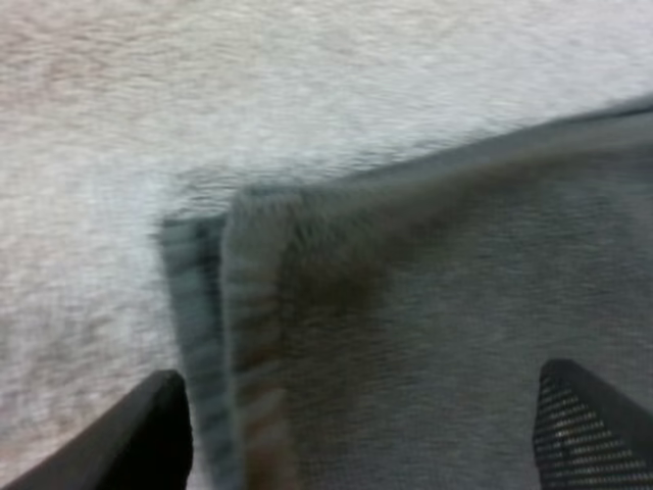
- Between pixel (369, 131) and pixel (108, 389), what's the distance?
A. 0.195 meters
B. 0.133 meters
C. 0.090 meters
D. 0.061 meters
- C.
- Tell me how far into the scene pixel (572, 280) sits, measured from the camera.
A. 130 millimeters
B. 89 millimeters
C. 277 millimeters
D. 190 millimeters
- D.
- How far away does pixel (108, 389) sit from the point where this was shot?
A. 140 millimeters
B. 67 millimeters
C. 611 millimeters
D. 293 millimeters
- A.
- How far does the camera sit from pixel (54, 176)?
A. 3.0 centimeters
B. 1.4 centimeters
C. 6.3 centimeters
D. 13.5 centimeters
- D.
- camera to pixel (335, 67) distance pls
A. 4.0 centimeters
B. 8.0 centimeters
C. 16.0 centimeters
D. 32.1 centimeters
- C.
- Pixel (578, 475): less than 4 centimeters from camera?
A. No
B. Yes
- A.
